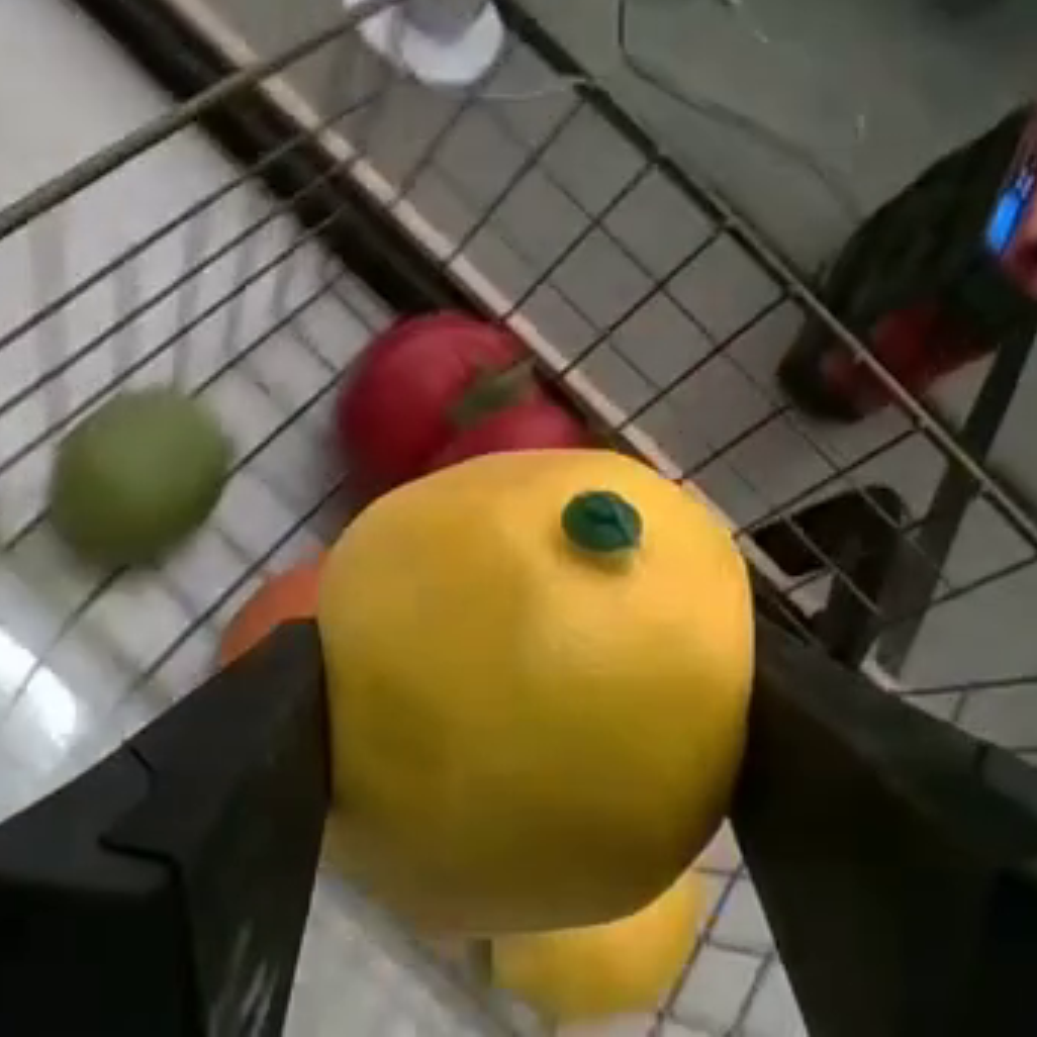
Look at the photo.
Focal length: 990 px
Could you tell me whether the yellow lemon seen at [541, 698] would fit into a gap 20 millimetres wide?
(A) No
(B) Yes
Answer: (A)
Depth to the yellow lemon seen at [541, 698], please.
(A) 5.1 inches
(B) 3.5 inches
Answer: (B)
